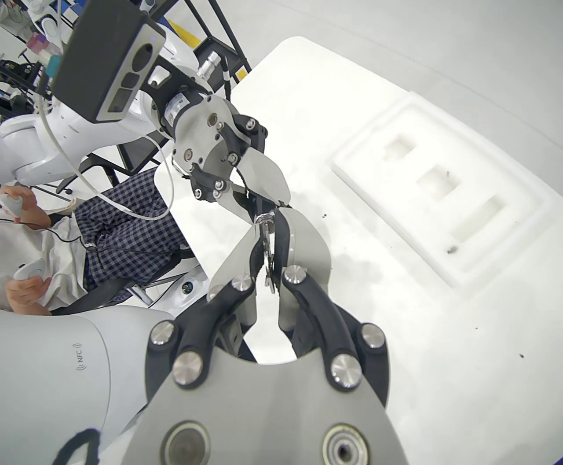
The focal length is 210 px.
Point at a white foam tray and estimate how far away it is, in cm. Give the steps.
Pixel: (439, 186)
Endpoints: (397, 231), (486, 140)
Size in the image = sqrt((486 - 397)**2 + (231 - 140)**2) = 127 px
Real size ~ 22.2 cm
Distance = focal length * real size / size in the image = 210 * 22.2 / 127 = 36.7 cm
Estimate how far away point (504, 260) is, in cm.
31.0
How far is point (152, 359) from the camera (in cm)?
6.1
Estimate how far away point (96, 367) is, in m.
0.27
